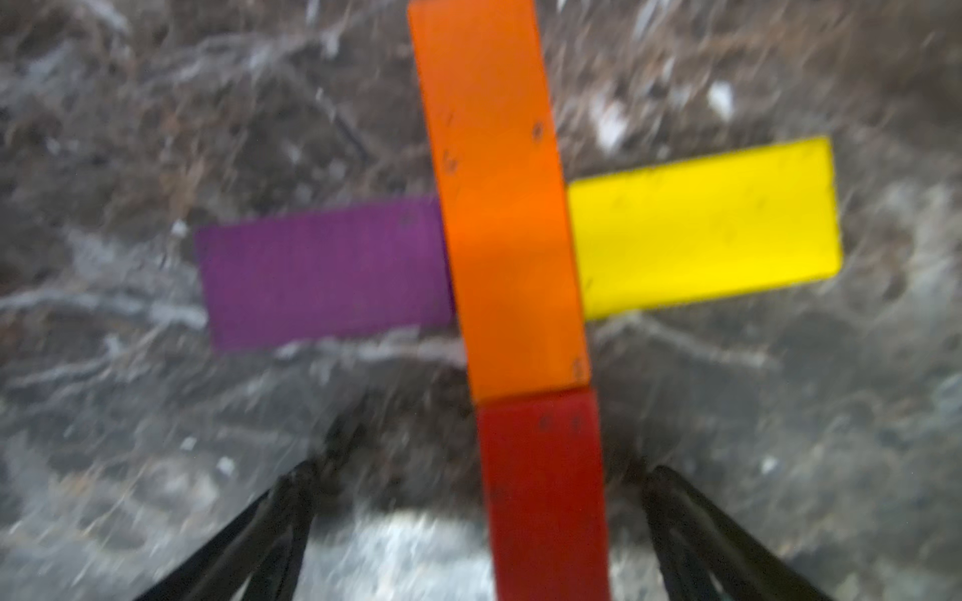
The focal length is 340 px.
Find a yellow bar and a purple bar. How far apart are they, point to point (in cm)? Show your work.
Yellow bar: pixel (702, 224), depth ~ 7.8 cm
Purple bar: pixel (322, 270), depth ~ 8.0 cm
Gap in the image plane ~ 8.9 cm
Depth gap = 8.0 - 7.8 = 0.2 cm
Straight-line distance = sqrt(gap in the image plane**2 + depth gap**2) = sqrt(8.9**2 + 0.2**2) = 8.9 cm
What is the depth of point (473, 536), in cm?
9.8
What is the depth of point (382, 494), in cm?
9.7
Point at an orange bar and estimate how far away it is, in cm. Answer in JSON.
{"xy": [499, 209], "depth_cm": 7.8}
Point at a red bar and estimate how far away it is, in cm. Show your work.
Pixel: (541, 493)
Edge pixels: (485, 503), (604, 493)
Size in pixels = sqrt((604 - 485)**2 + (503 - 493)**2) = 119 px
Physical size ~ 2.9 cm
Depth = focal length * physical size / size in pixels = 340 * 2.9 / 119 = 8.3 cm
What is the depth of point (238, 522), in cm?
7.3
